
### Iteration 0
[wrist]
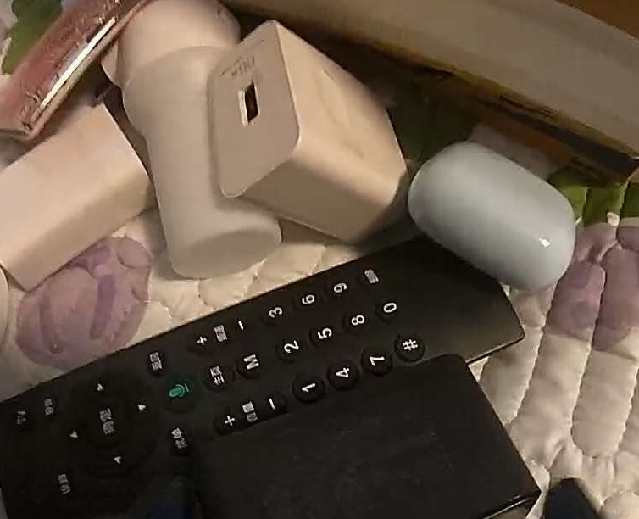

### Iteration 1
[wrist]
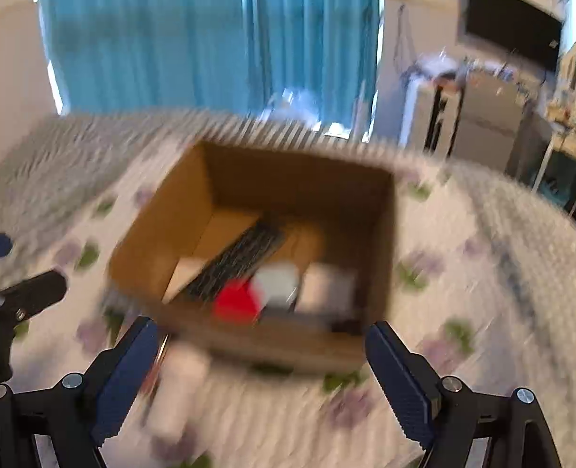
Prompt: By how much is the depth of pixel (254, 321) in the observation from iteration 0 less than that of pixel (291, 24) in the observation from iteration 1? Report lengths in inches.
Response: 62.7 inches

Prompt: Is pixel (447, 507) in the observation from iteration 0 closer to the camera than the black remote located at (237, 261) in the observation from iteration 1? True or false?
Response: true

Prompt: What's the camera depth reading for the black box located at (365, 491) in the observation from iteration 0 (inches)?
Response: around 3.6 inches

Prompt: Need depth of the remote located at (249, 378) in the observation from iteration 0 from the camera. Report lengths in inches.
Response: around 4.9 inches

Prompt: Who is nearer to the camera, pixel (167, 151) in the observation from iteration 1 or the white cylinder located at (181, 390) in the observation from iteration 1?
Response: the white cylinder located at (181, 390) in the observation from iteration 1

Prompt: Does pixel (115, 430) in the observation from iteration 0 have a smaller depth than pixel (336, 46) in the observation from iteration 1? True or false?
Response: true

